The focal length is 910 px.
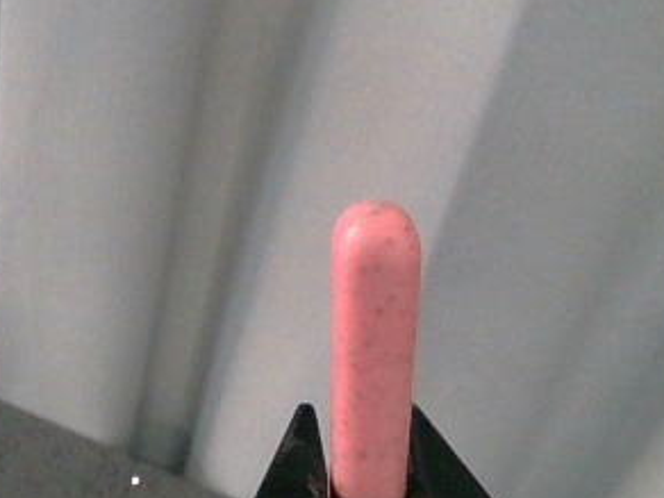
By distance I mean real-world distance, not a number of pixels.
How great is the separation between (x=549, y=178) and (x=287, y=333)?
0.450 feet

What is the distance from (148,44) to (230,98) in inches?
2.07

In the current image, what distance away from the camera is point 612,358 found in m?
0.393

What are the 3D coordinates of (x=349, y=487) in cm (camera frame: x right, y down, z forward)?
(0.1, 2.3, 8.7)

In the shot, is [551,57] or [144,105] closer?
[551,57]

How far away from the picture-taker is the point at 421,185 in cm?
32.3

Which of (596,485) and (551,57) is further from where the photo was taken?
(596,485)

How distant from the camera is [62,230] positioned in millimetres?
390

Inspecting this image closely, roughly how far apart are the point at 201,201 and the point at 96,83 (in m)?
0.086

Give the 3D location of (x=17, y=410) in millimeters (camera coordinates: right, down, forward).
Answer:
(-166, 85, 465)

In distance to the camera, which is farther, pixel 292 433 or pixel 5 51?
pixel 5 51

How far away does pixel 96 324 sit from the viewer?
1.396 feet

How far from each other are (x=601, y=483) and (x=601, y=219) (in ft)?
0.496

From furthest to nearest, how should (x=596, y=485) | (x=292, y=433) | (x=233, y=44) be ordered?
(x=596, y=485) → (x=233, y=44) → (x=292, y=433)

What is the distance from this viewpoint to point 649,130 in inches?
12.49

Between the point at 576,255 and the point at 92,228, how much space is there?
201mm

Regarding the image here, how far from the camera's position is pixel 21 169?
37.0 cm

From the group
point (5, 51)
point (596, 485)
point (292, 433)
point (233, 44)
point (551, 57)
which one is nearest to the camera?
point (292, 433)

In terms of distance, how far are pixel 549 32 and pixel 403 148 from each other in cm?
6.5

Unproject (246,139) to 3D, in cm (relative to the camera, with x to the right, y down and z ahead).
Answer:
(-3.8, -4.8, 39.2)

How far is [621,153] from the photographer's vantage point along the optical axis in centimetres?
32.0

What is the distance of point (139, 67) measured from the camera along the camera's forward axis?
34.3cm

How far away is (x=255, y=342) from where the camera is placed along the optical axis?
16.34 inches
